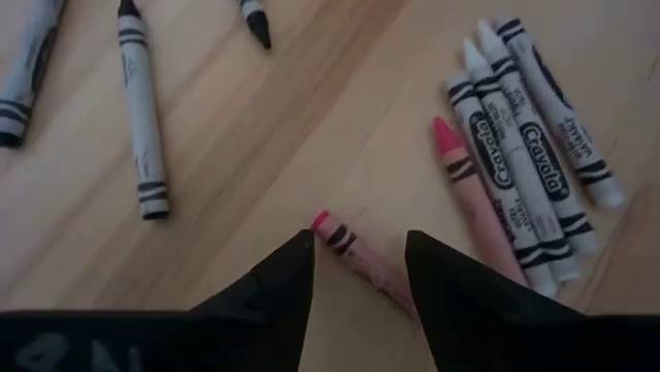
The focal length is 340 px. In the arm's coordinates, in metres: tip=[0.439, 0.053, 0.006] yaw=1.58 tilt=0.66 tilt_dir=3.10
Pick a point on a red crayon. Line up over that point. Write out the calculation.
Red crayon: pixel (356, 253)
Spot straight below the gripper: (362, 247)
Gap right in the image ≈ -0.002 m
Gap up in the image ≈ -0.002 m
Image right, in the arm's axes = (cos(yaw), sin(yaw)) = (cos(1.58), sin(1.58)) = (-0.009, 1.000)
Image up, in the arm's axes = (-sin(yaw), cos(yaw)) = (-1.000, -0.009)
Move = gap right × image right + gap up × image up = -0.002 × (-0.009, 1.000) + (-0.002) × (-1.000, -0.009) = (0.002, -0.002) m
Goal = tip + move = (0.439, 0.053) + (0.002, -0.002) = (0.441, 0.051) m
Length of the move = √(0.002² + (-0.002)²) = 0.003 m
Lined up before the move (within 0.02 m)? 0.003 < 0.02, so yes
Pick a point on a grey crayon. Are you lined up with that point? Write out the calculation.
Grey crayon: pixel (30, 64)
Spot straight below the gripper: (362, 247)
Gap right in the image ≈ -0.120 m
Gap up in the image ≈ 0.064 m
Image right, in the arm's axes = (cos(yaw), sin(yaw)) = (cos(1.58), sin(1.58)) = (-0.009, 1.000)
Image up, in the arm's axes = (-sin(yaw), cos(yaw)) = (-1.000, -0.009)
Move = gap right × image right + gap up × image up = -0.120 × (-0.009, 1.000) + 0.064 × (-1.000, -0.009) = (-0.063, -0.121) m
Goal = tip + move = (0.439, 0.053) + (-0.063, -0.121) = (0.376, -0.068) m
Length of the move = √((-0.063)² + (-0.121)²) = 0.136 m
Lined up (within 0.02 m)? 0.136 ≥ 0.02, so no
